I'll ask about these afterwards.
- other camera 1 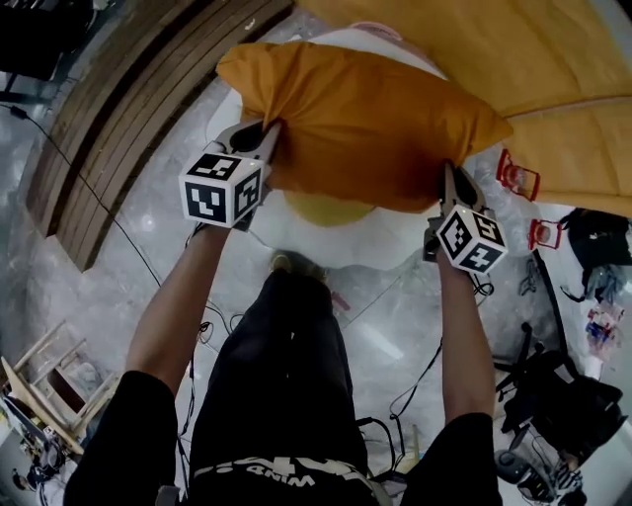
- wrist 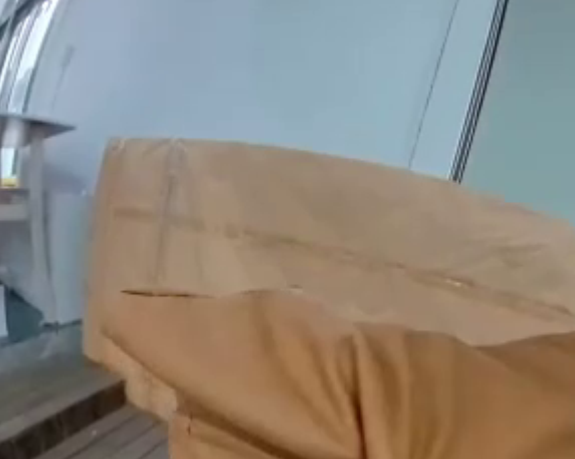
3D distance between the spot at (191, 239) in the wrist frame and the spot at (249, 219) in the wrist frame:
20.7 centimetres
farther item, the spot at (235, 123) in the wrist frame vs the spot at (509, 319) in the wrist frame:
the spot at (235, 123) in the wrist frame
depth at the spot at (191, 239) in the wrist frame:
95.0 centimetres
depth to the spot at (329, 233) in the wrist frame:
77.1 centimetres
